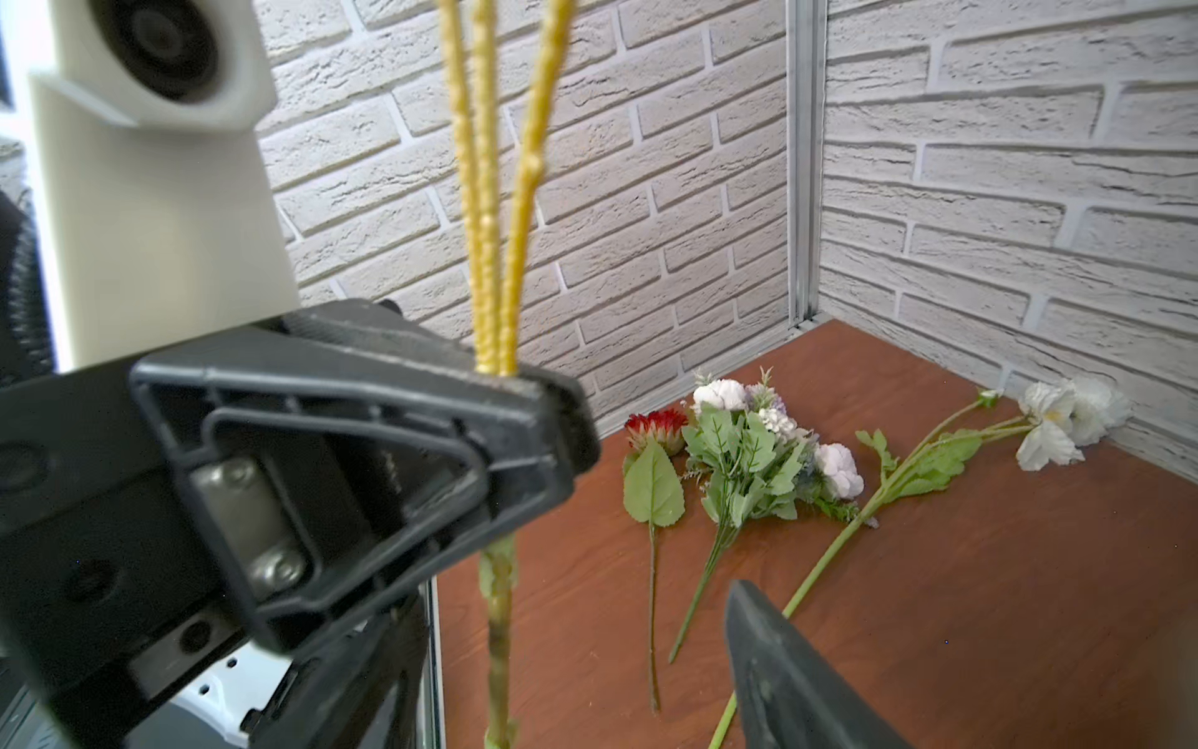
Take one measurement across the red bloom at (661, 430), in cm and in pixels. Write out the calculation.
Physical size ≈ 7.1 cm
Endpoints: (625, 427), (681, 433)
Size in the image = √((681 − 625)² + (433 − 427)²) = 56 px
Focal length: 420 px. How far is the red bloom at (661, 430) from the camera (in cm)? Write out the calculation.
Depth = focal length × physical size ÷ size in the image = 420 × 7.1 ÷ 56 = 53.2 cm
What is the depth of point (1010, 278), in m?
0.470
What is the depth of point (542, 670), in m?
0.415
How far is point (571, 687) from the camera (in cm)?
39.6
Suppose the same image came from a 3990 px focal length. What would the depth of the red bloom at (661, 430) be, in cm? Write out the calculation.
Depth = focal length × physical size ÷ size in the image = 3990 × 7.1 ÷ 56 = 505.9 cm
